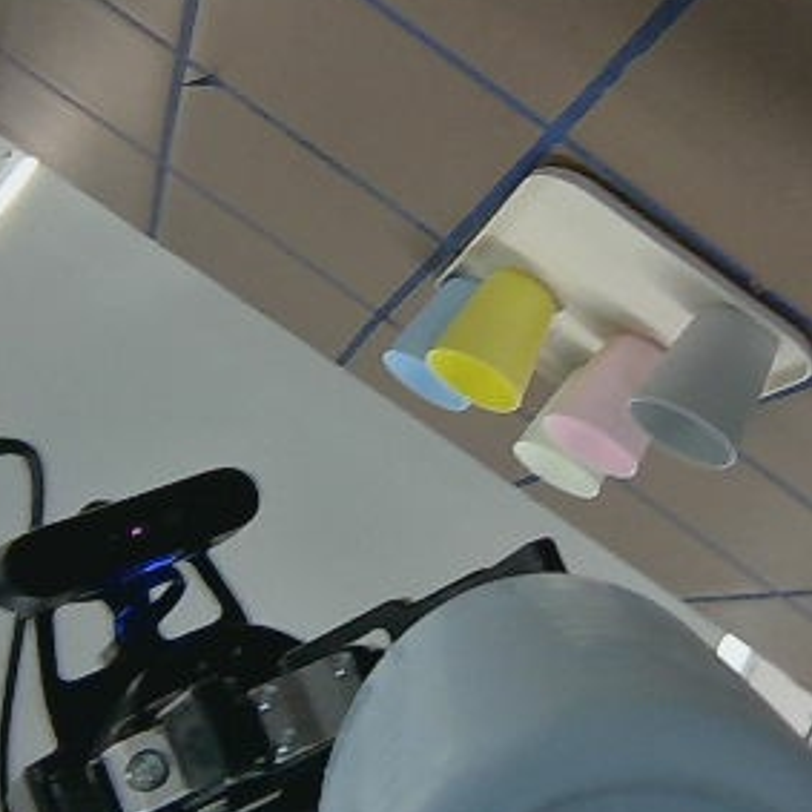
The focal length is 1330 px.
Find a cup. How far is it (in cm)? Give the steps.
Location: (695, 406)
Edge pixels: (658, 364), (755, 401)
Span in pixels = √((755 − 658)² + (401 − 364)²) = 104 px
Physical span ≈ 5.3 cm
Depth = focal length × physical span / span in pixels = 1330 × 5.3 / 104 = 67.8 cm
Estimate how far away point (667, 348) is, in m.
0.714
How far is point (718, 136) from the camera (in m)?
0.552
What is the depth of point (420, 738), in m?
0.142
